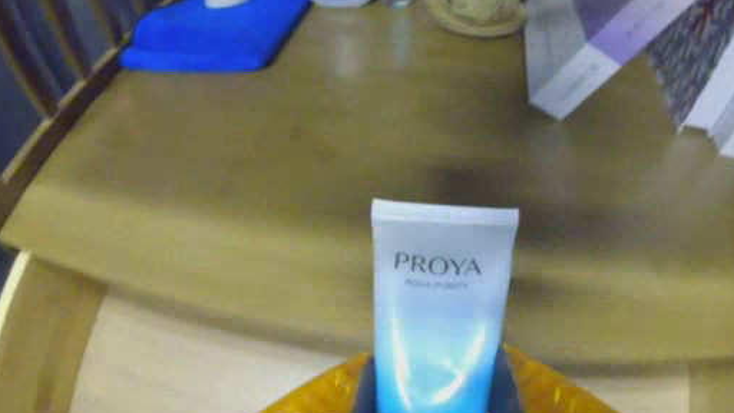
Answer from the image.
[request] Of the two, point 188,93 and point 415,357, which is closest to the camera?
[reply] point 415,357
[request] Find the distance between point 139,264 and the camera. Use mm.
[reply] ~239 millimeters
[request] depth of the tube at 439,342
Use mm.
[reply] ~124 millimeters
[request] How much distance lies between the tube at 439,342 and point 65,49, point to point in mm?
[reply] ~350 millimeters
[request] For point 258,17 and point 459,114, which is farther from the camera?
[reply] point 258,17
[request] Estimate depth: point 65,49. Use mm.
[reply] ~279 millimeters
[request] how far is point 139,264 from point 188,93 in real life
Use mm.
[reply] ~161 millimeters
